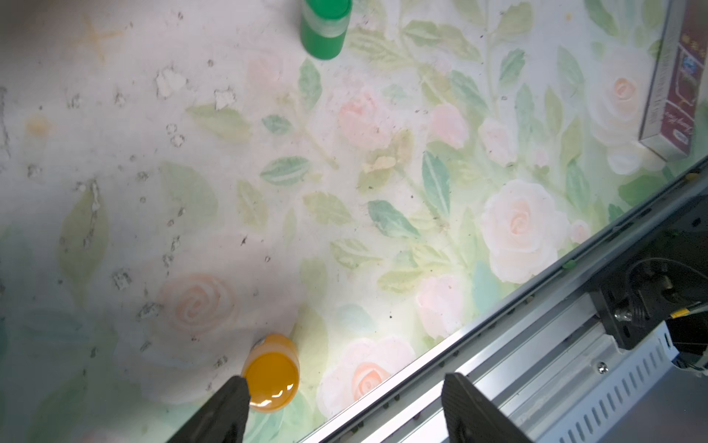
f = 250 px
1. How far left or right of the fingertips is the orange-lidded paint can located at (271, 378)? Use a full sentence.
The arm's lateral step to align the jaws with the orange-lidded paint can located at (271, 378) is 4.1 cm to the left.
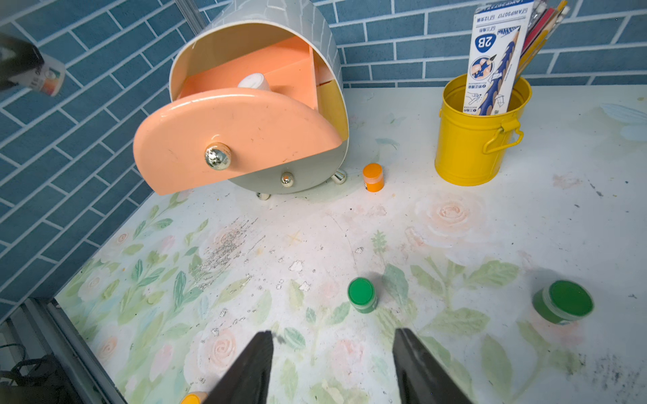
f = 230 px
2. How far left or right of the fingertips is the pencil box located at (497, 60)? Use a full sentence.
The arm's lateral step to align the jaws with the pencil box located at (497, 60) is 18.6 cm to the right.
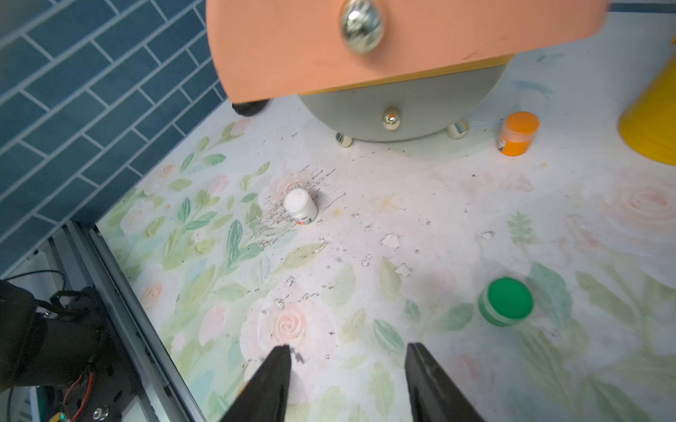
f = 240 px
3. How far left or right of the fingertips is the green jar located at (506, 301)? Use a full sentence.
The arm's lateral step to align the jaws with the green jar located at (506, 301) is 13.1 cm to the right.
